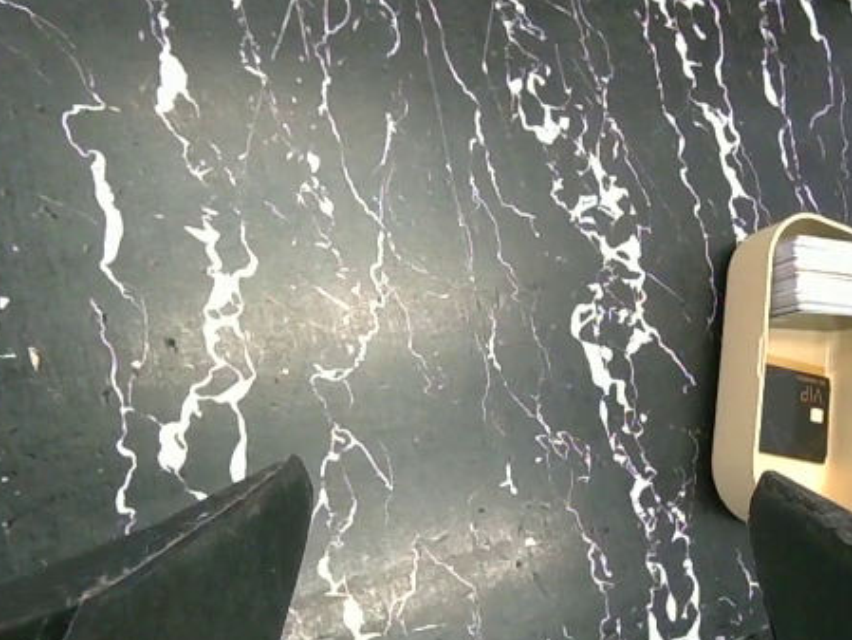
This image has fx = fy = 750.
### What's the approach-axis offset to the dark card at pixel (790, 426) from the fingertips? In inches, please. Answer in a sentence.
Moving straight along its axis, the tool tip reaches the level of the dark card at pixel (790, 426) after 8.1 inches.

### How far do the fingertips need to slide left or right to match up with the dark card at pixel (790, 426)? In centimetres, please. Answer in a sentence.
Centering the tool tip on the dark card at pixel (790, 426) calls for a sideways translation of 16.4 centimetres to the right.

